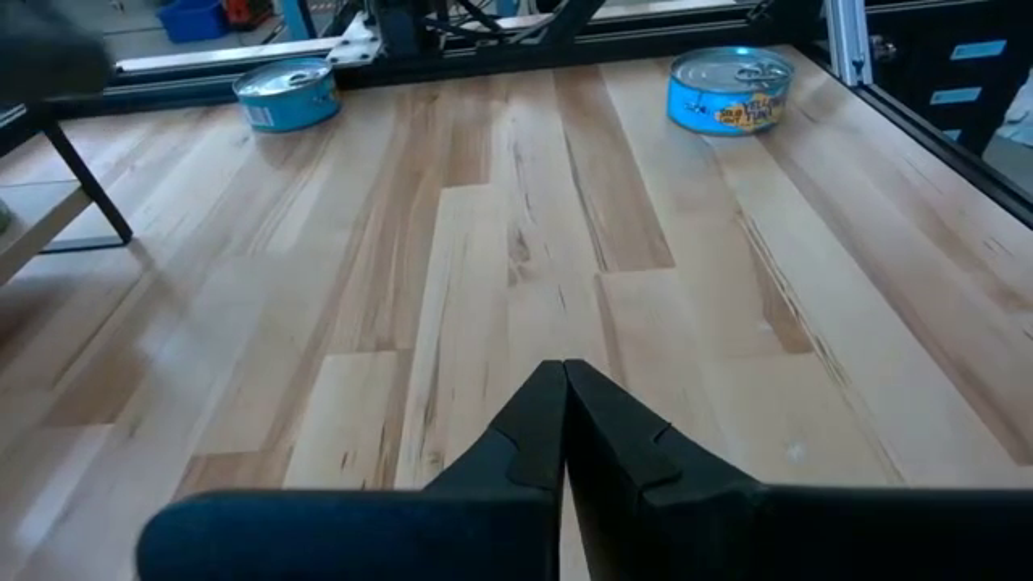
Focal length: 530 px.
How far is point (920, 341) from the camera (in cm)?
22.2
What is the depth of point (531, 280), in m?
0.275
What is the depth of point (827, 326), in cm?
23.3
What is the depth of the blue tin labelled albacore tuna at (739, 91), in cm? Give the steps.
Physical span ≈ 8.0 cm
Endpoints: (669, 91), (788, 91)
Span in pixels = 788 − 669 = 119 px
Distance = focal length × physical span / span in pixels = 530 × 8.0 / 119 = 35.6 cm
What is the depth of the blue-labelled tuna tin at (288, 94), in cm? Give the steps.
Physical span ≈ 7.9 cm
Endpoints: (242, 108), (334, 82)
Span in pixels = √((334 − 242)² + (108 − 82)²) = 96 px
Distance = focal length × physical span / span in pixels = 530 × 7.9 / 96 = 43.6 cm
